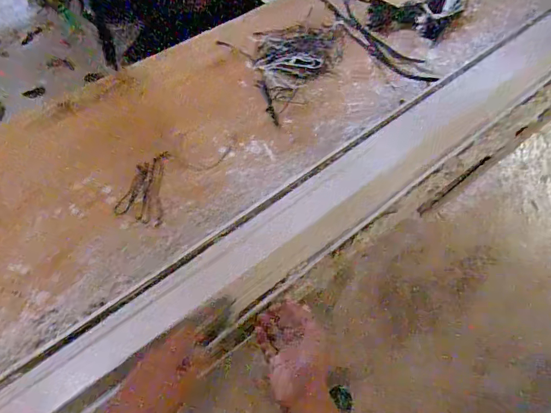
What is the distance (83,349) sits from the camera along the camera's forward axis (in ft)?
1.653

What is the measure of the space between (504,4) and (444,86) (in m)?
0.503

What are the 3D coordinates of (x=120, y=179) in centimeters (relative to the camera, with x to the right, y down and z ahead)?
(-28.6, -5.0, 68.4)

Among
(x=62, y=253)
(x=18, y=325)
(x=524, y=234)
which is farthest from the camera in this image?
(x=524, y=234)

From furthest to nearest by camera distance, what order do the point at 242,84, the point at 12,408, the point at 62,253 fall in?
the point at 242,84 > the point at 62,253 > the point at 12,408

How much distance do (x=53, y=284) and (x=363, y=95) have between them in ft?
2.403

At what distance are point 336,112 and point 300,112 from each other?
79mm

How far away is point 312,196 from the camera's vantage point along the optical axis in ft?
2.133

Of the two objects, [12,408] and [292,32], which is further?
[292,32]

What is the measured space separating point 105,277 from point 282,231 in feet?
0.980

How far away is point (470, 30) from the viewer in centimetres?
102.4

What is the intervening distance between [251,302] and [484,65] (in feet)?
2.367

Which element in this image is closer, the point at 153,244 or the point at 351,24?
the point at 153,244

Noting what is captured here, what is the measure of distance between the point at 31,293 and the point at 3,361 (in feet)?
0.331

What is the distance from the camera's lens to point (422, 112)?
2.513ft

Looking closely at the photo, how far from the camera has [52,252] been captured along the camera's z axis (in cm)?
61.5

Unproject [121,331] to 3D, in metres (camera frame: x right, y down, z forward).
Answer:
(-0.218, 0.176, 0.522)

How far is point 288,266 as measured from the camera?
0.592 m

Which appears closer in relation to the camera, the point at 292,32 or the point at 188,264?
the point at 188,264

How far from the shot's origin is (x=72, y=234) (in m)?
0.635

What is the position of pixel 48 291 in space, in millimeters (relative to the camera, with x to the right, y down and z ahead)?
(-362, 136, 587)

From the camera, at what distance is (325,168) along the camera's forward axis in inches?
26.84

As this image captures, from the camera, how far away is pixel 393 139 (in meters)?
0.737
